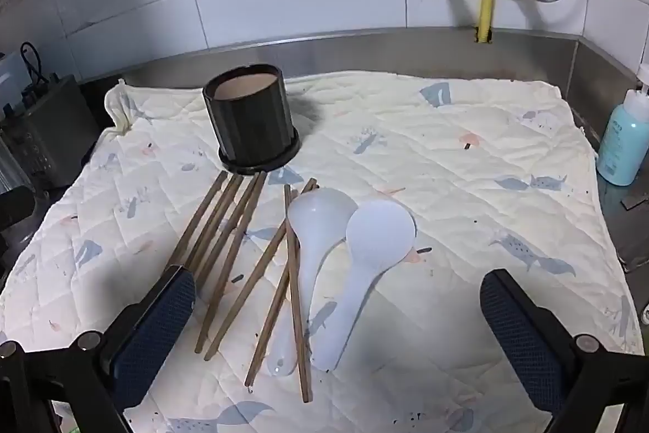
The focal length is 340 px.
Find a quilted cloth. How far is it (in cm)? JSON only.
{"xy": [424, 413], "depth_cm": 19.0}
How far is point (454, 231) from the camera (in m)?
0.322
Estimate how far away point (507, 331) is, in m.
0.083
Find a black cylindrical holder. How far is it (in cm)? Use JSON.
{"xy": [246, 101], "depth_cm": 36.8}
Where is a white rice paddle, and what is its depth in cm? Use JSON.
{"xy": [382, 231], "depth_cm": 33.2}
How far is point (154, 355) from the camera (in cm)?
7.4
